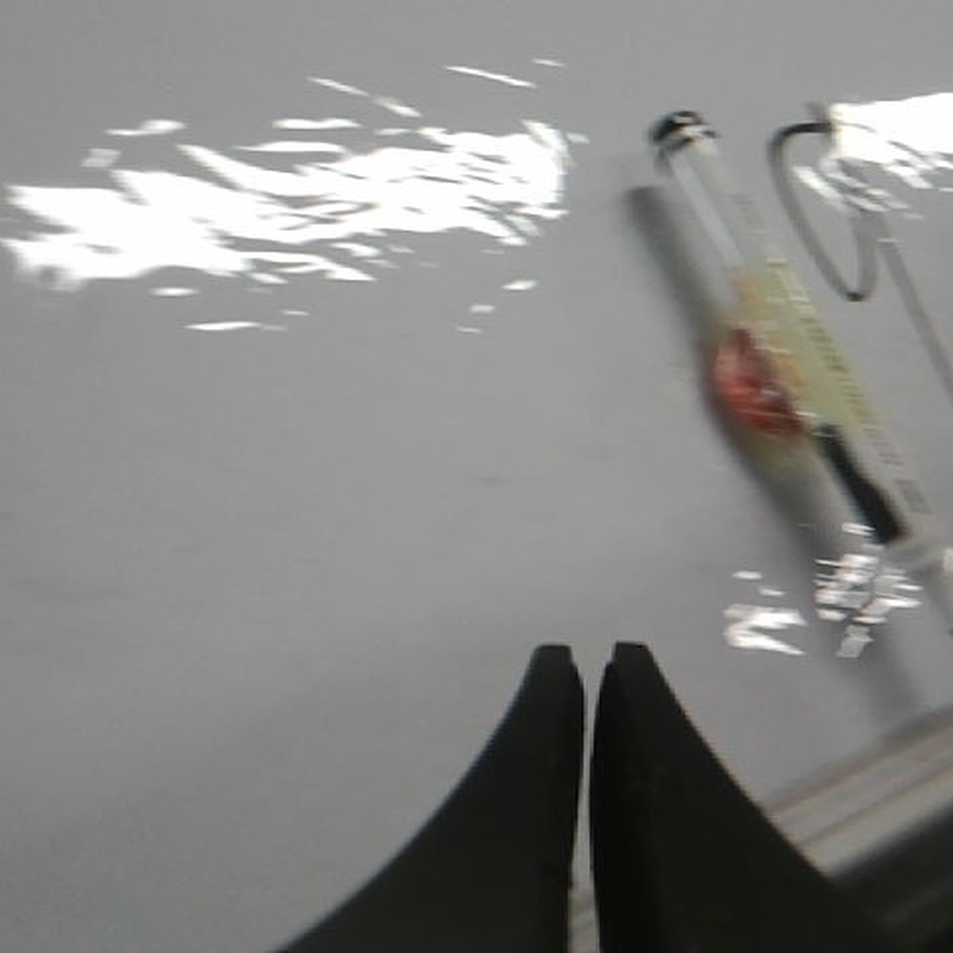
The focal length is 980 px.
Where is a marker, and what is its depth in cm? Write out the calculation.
Position in the image: (785, 382)
Edges: (756, 430), (852, 374)
Apparent size = √((852 - 756)² + (430 - 374)²) = 111 px
Real size ≈ 2.6 cm
Distance = focal length · real size / apparent size = 980 · 2.6 / 111 = 23.0 cm
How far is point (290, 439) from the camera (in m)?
0.191
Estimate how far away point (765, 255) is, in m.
0.227
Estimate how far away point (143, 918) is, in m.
0.161
